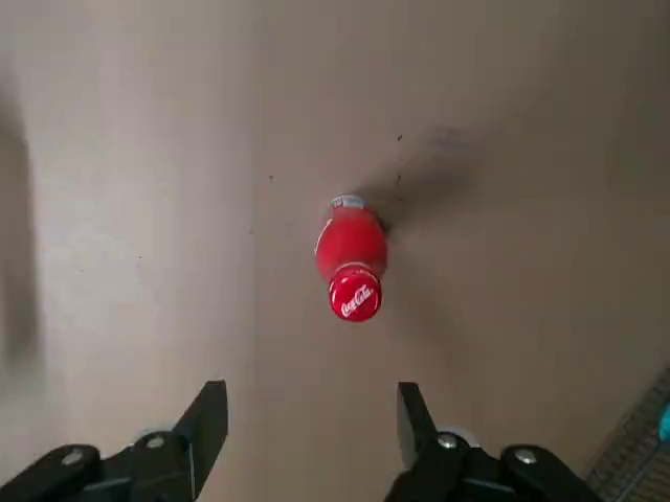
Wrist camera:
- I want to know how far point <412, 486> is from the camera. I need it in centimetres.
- roughly 7.9 centimetres
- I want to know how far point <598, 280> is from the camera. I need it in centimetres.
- roughly 39.8 centimetres
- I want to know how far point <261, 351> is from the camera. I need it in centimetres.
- roughly 42.7 centimetres
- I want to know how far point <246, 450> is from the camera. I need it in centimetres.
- roughly 46.4 centimetres
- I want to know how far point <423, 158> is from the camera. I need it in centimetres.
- roughly 36.7 centimetres
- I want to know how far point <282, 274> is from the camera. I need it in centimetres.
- roughly 40.1 centimetres
